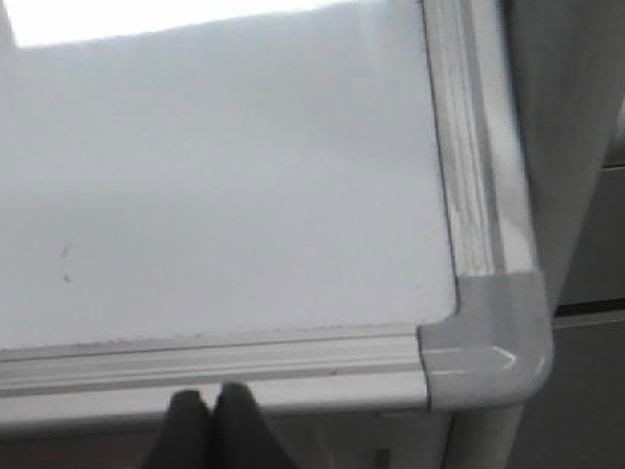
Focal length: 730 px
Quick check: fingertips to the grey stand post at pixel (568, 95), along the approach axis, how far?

~74 mm

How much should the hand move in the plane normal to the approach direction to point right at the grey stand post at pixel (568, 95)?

83 mm right and 43 mm up

